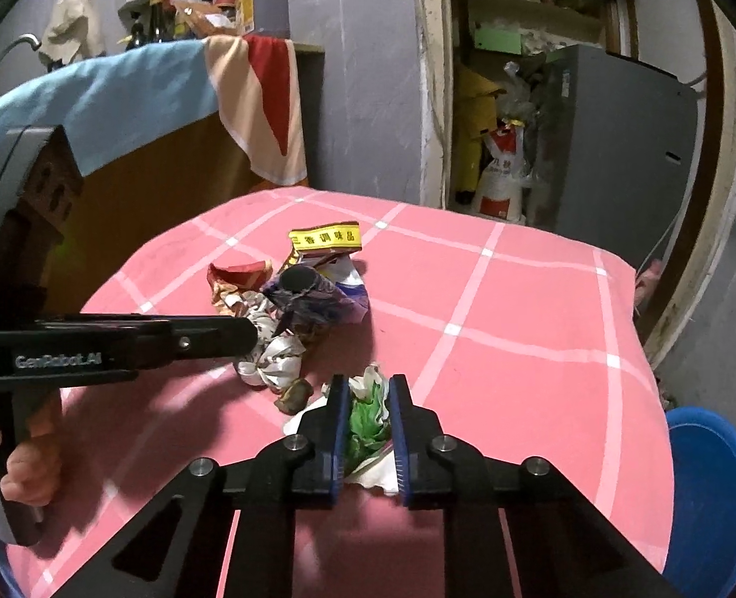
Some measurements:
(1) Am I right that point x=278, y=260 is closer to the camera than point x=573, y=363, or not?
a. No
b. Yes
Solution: a.
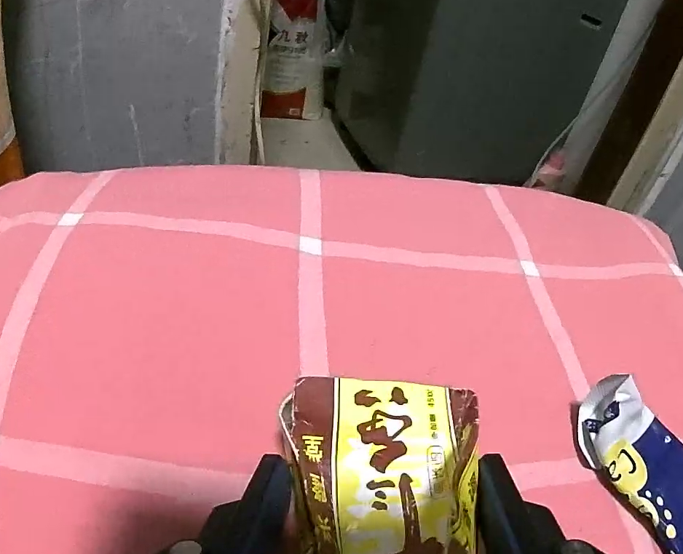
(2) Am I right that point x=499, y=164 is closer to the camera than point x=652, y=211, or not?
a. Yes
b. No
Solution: b.
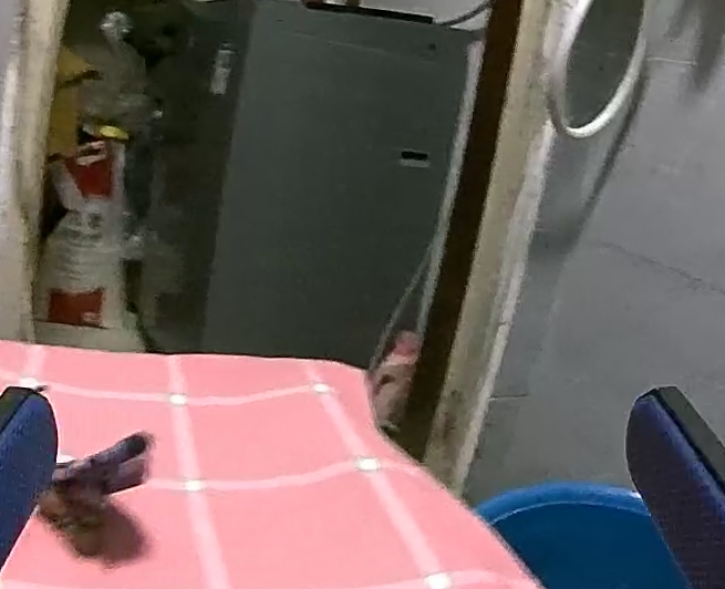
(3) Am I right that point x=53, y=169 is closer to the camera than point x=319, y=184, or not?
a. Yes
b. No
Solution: b.
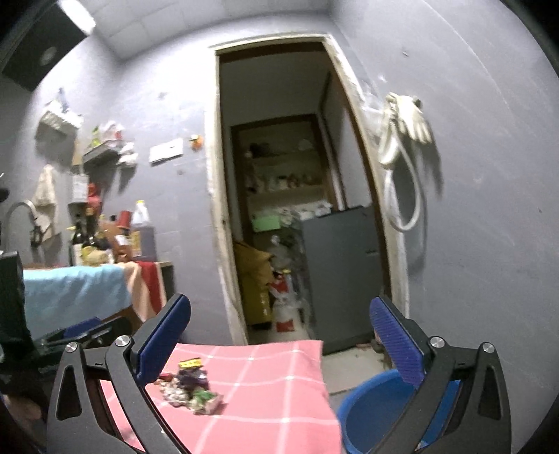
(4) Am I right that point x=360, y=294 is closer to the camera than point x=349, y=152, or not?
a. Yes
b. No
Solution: a.
